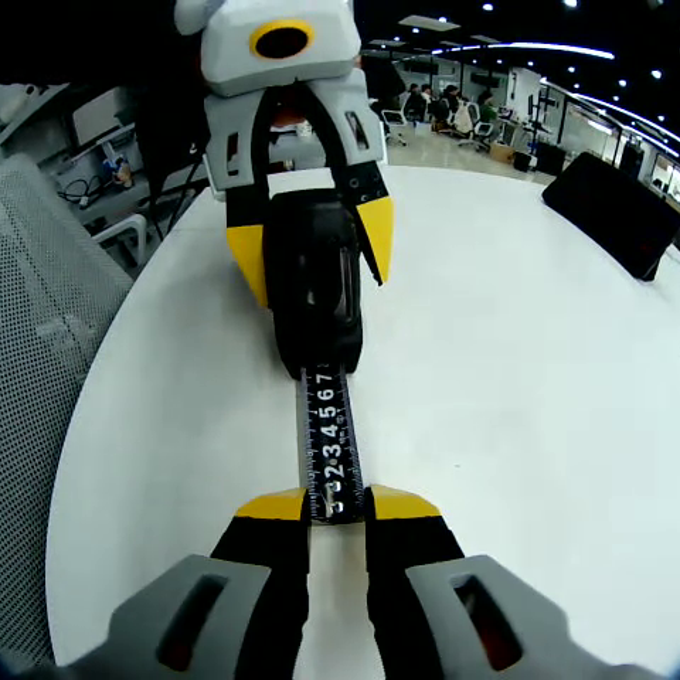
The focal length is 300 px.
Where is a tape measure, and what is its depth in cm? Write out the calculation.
Position in the image: (332, 452)
Endpoints: (304, 447), (354, 441)
Size in the image = √((354 - 304)² + (447 - 441)²) = 50 px
Real size ≈ 2.3 cm
Depth = focal length · real size / size in the image = 300 · 2.3 / 50 = 13.8 cm
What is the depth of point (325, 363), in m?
0.151
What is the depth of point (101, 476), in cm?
12.6
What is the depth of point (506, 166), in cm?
305.2
